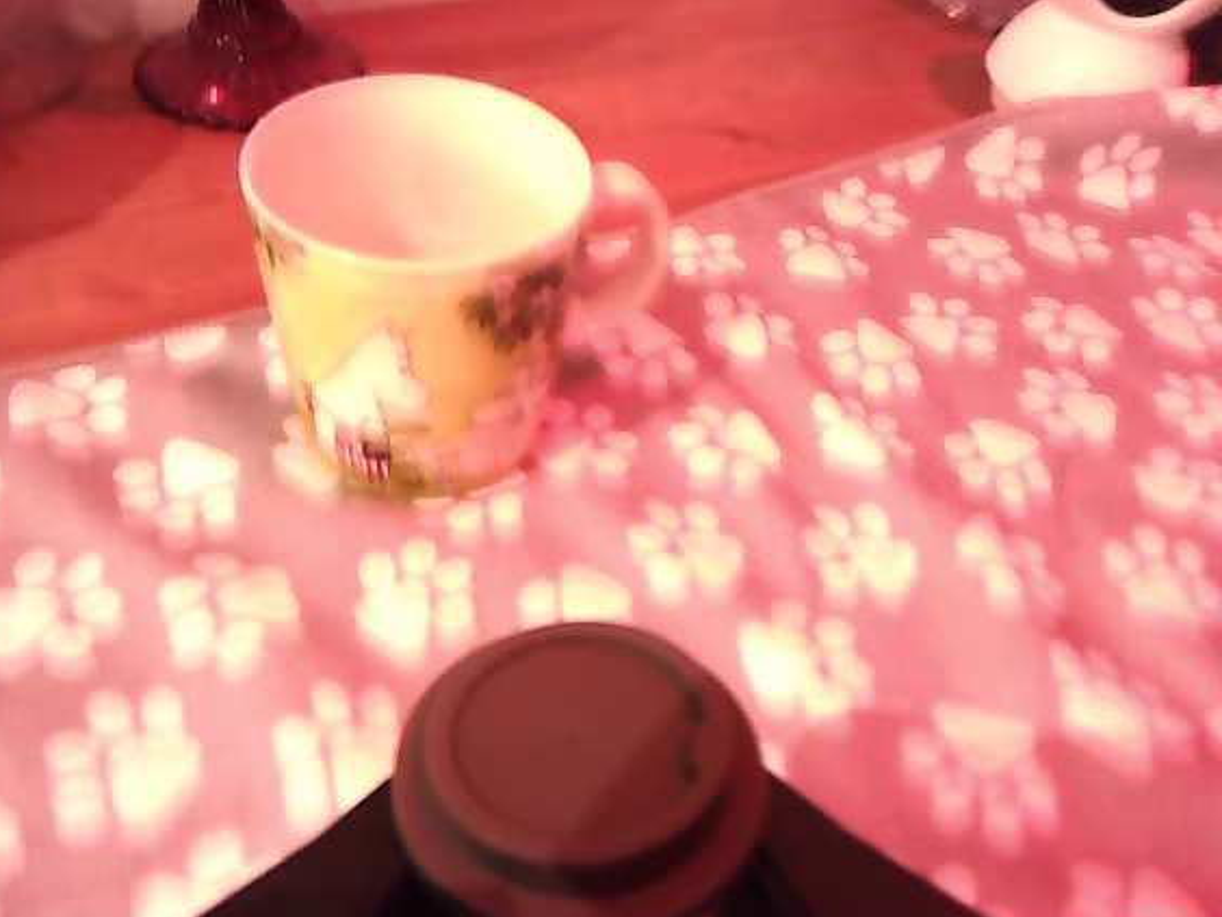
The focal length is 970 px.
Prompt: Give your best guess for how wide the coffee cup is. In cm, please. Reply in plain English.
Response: 10.7 cm wide.

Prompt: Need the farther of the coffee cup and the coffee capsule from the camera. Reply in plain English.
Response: The coffee cup, by depth.

